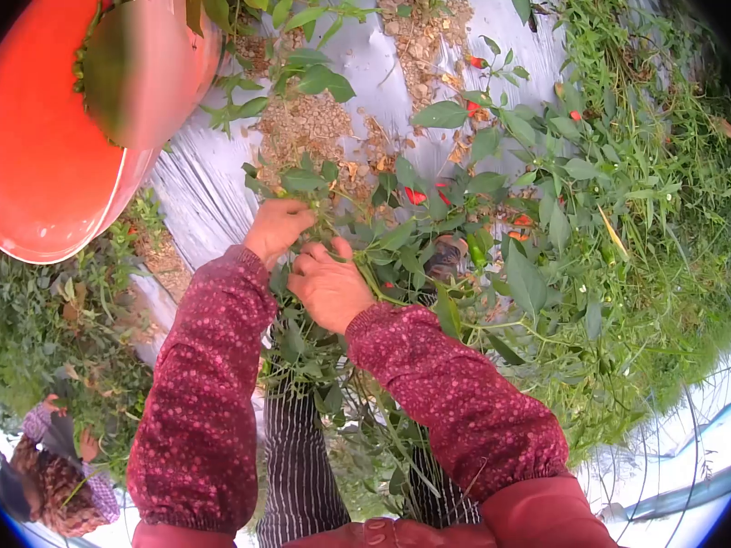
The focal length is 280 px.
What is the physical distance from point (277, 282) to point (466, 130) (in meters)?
0.399

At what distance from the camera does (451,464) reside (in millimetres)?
220

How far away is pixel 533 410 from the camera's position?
199 mm

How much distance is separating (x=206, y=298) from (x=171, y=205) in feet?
1.334

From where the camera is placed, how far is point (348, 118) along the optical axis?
43.8 centimetres

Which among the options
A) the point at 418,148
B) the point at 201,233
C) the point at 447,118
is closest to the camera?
the point at 447,118

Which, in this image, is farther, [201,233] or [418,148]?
[201,233]

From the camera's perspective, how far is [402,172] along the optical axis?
15.21 inches

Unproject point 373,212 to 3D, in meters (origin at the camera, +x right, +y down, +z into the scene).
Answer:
(0.016, -0.121, 0.550)

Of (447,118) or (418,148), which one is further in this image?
(418,148)

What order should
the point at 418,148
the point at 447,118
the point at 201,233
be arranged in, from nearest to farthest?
the point at 447,118 → the point at 418,148 → the point at 201,233

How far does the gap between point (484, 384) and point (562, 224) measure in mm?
190

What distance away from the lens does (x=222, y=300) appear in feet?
0.778

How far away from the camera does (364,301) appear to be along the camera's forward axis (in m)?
0.340

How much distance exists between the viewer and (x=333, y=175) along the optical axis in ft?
1.432

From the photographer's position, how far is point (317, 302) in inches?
13.07

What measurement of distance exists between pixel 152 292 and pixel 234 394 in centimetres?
72.8

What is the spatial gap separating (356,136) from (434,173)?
6.13 inches

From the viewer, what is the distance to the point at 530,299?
251 mm

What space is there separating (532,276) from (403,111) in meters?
0.341

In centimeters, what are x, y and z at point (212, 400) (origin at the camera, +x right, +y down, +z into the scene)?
(-12.8, 10.6, 19.3)

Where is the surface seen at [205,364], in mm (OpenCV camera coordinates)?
(-138, 78, 206)
